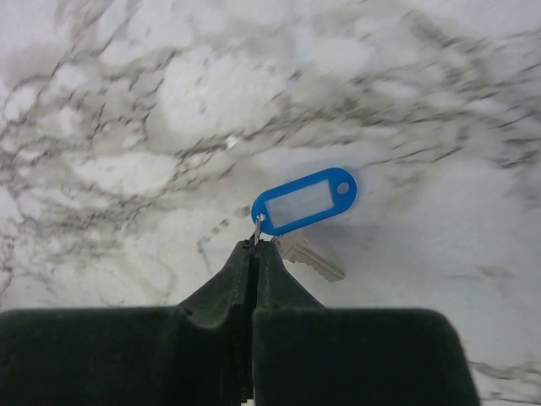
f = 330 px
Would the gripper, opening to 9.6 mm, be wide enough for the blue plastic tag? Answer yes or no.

No

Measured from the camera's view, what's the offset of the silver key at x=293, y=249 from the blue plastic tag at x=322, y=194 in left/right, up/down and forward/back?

12 mm left; 27 mm down; 15 mm forward

